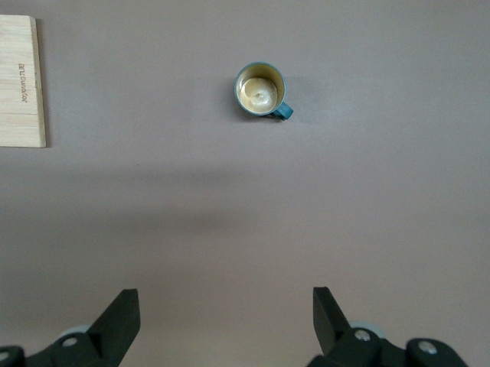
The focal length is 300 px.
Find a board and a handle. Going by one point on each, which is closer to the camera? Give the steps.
Board: at (21, 91), depth ~ 55.1 cm
Handle: at (283, 112), depth ~ 48.9 cm
Comparison: 48.9 < 55.1
Closer to the camera: handle
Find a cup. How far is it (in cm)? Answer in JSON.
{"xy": [259, 83], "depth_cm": 55.6}
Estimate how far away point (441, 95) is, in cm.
55.2
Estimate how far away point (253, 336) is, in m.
0.644
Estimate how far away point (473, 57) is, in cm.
53.9
